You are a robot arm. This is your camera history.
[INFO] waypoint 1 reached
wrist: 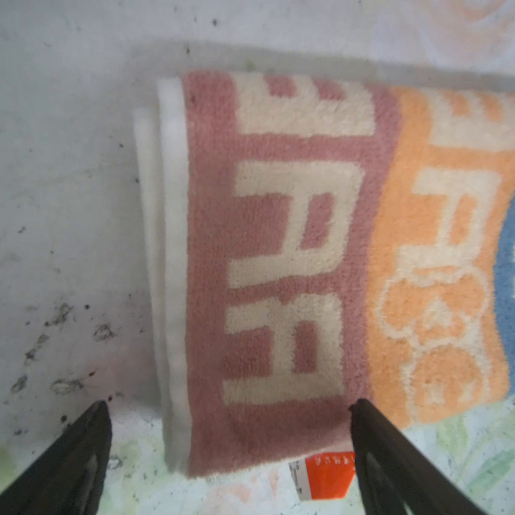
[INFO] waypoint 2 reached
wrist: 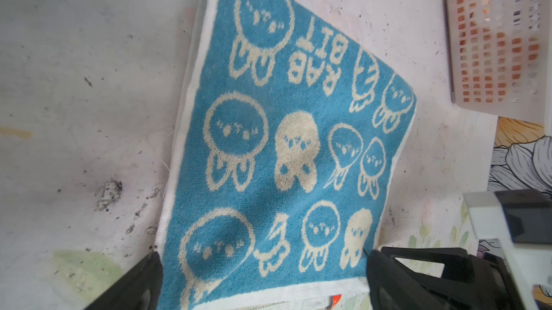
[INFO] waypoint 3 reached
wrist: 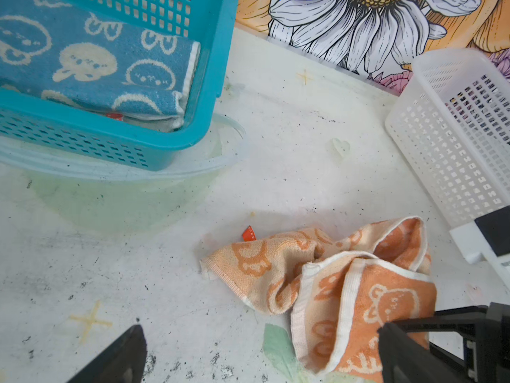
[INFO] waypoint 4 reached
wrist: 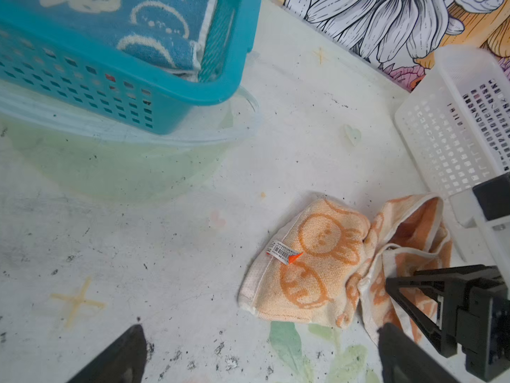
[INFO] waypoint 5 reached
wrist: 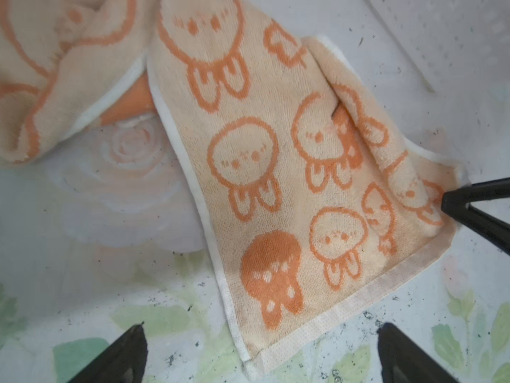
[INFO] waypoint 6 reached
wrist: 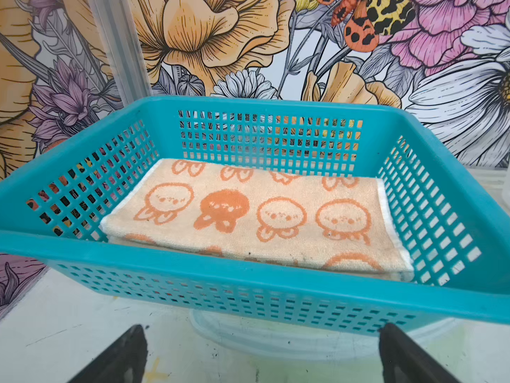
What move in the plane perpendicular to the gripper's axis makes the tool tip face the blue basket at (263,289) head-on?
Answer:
0.1 centimetres right and 0.1 centimetres up
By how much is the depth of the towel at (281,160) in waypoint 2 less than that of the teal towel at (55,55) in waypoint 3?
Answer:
6.6 centimetres
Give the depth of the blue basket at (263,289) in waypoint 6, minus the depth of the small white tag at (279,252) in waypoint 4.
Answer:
-12.5 centimetres
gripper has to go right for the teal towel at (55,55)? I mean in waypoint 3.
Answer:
no
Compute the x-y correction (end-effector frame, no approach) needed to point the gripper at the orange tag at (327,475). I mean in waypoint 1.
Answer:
4.0 centimetres right and 4.5 centimetres down
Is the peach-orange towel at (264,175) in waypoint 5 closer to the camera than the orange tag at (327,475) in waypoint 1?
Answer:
no
